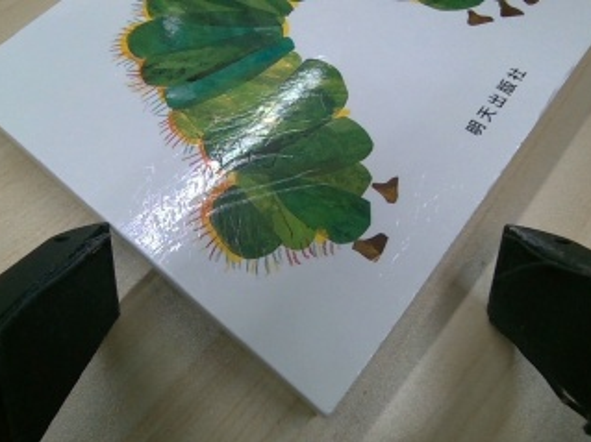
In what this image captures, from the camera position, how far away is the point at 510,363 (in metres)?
0.099

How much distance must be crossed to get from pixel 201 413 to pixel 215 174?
54 mm

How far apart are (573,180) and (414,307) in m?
0.066

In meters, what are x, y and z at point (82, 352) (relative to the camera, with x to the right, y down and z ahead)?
(-0.039, 0.024, 0.071)

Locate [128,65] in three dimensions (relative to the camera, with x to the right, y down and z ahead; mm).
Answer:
(-42, -39, 98)

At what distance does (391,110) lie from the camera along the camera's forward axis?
3.78 inches

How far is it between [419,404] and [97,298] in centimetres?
7.4

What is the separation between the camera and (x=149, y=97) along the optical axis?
95mm

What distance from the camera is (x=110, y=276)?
0.078 meters

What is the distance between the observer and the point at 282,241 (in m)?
0.083

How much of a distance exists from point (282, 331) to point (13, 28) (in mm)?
151

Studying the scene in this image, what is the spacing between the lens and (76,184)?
8.6 centimetres

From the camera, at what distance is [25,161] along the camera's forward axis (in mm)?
115

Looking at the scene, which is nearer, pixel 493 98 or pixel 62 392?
pixel 62 392

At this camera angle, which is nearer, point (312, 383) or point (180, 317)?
point (312, 383)

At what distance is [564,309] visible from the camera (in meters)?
0.074

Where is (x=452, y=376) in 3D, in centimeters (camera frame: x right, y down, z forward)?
(3.7, 3.7, 9.7)

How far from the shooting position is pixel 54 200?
0.360ft

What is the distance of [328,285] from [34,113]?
0.081 m

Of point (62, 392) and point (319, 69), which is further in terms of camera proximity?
point (319, 69)

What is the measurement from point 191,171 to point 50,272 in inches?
1.42
